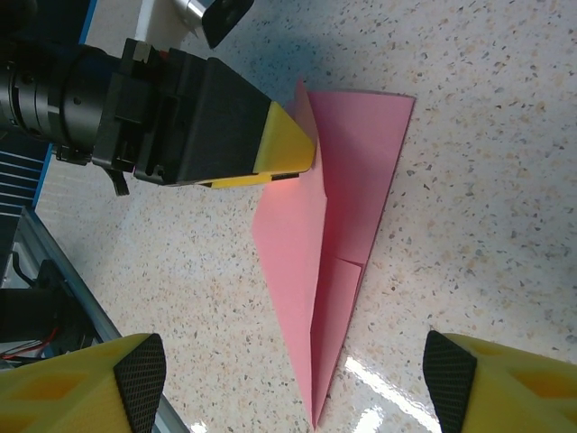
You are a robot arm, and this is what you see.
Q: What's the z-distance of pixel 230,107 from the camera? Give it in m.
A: 0.163 m
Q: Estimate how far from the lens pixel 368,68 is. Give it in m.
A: 0.213 m
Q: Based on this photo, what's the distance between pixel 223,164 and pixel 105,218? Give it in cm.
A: 31.8 cm
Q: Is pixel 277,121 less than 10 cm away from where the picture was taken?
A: No
